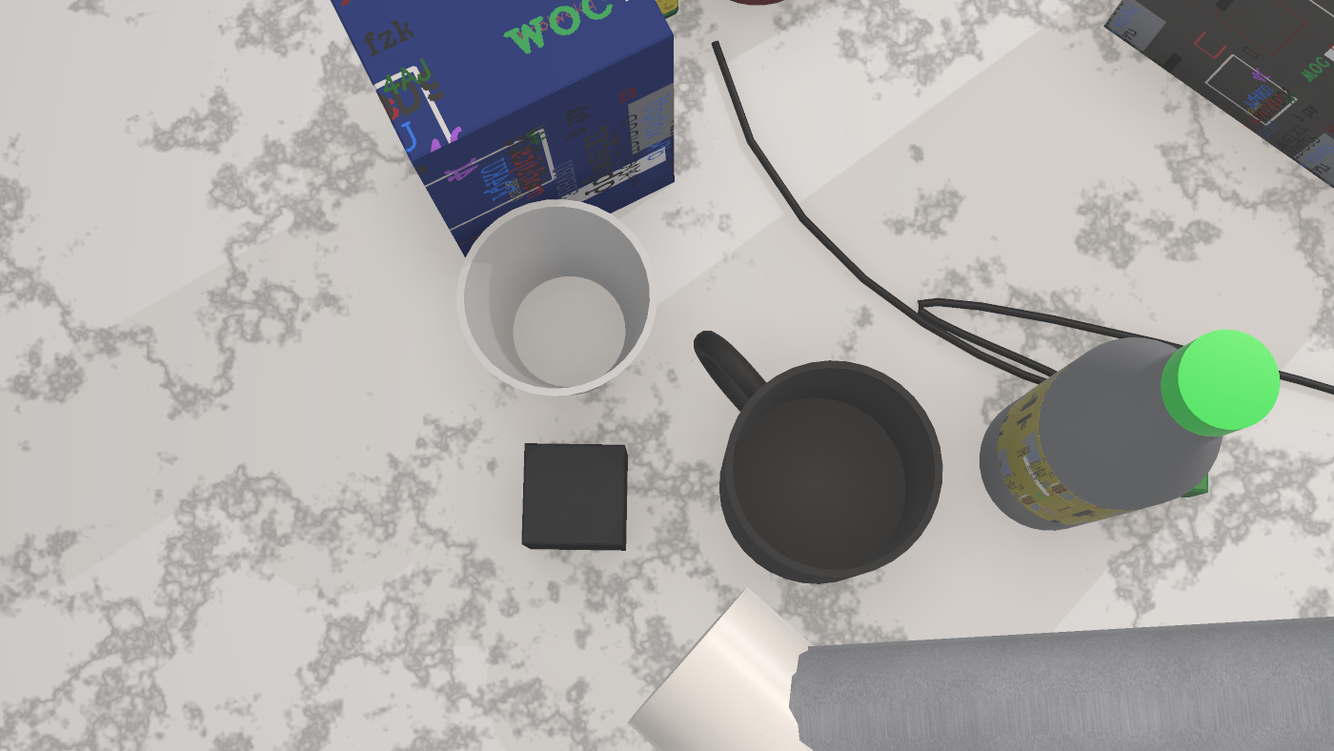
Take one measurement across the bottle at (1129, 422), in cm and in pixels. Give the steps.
True size ~ 5.9 cm
Edges: (1106, 342), (1153, 506)
Size in pixels = sqrt((1153 - 1106)**2 + (506 - 342)**2) = 171 px
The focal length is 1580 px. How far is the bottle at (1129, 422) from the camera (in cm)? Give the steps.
Depth = focal length * true size / size in pixels = 1580 * 5.9 / 171 = 54.5 cm
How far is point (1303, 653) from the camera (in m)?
0.437
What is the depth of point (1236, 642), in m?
0.448
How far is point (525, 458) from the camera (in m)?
0.654
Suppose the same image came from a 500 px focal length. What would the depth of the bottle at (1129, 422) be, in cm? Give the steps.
Depth = focal length * true size / size in pixels = 500 * 5.9 / 171 = 17.3 cm
